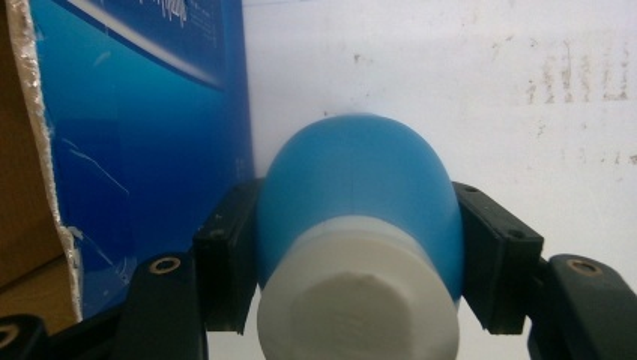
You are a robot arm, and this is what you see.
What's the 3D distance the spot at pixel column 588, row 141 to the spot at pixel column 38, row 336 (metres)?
0.262
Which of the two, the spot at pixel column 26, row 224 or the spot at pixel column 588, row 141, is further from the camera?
spot at pixel column 588, row 141
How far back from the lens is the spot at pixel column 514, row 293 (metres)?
0.074
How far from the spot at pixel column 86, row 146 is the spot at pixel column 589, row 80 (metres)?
0.255
